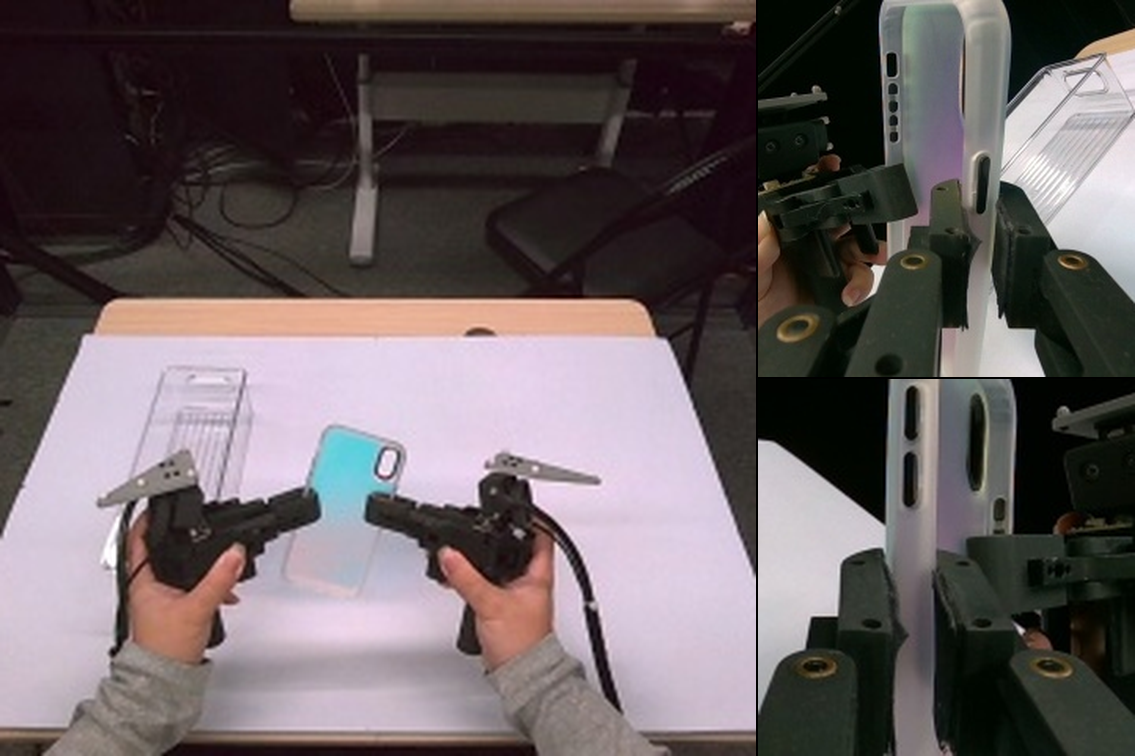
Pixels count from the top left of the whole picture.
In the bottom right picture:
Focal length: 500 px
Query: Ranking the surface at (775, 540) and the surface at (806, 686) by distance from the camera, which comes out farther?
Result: The surface at (775, 540).
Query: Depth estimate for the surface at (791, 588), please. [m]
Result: Roughly 0.376 meters.
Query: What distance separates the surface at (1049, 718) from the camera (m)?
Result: Roughly 0.066 meters.
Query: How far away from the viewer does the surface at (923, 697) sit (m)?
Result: Roughly 0.111 meters.
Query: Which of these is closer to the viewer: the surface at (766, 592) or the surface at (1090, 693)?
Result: The surface at (1090, 693).
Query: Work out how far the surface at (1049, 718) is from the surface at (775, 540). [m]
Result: Roughly 0.393 meters.
